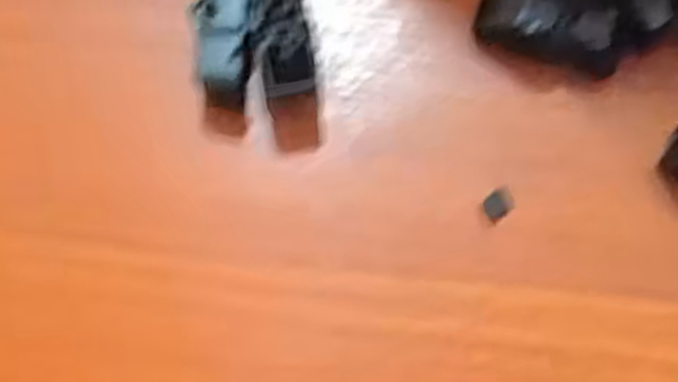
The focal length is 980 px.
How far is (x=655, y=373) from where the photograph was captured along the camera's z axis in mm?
273

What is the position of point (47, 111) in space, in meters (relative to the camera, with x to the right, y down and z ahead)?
(-0.097, -0.026, 0.322)

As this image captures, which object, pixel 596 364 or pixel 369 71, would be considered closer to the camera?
pixel 596 364

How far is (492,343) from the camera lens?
0.278 meters

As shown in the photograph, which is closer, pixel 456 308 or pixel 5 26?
pixel 456 308

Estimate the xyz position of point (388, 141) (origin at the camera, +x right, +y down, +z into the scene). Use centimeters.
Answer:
(1.5, -1.5, 30.3)

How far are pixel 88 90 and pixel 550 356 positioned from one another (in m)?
0.169

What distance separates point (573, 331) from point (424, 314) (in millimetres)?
41

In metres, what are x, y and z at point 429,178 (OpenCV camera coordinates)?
(0.027, -0.004, 0.298)

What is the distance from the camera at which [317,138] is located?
0.307m

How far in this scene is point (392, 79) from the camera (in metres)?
0.310

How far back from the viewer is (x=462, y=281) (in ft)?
0.936

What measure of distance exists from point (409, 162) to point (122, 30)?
108 millimetres

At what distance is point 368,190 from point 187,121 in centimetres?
6.4

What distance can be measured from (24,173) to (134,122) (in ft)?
0.128

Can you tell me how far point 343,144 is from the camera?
0.304 metres

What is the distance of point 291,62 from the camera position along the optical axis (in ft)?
0.970

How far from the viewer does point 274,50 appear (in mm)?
295

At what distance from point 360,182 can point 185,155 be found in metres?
0.057

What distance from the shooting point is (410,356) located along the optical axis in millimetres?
277

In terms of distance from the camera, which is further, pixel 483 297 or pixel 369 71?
pixel 369 71
